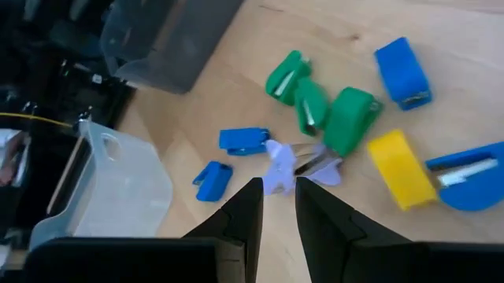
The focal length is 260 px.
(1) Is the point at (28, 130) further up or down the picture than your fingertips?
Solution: The point at (28, 130) is further up in the picture.
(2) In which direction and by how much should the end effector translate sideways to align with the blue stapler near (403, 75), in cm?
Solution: Approximately 6.7 cm right.
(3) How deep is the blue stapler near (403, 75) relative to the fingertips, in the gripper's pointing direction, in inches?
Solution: 1.5 in.
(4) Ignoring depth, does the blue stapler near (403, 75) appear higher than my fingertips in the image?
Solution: Yes.
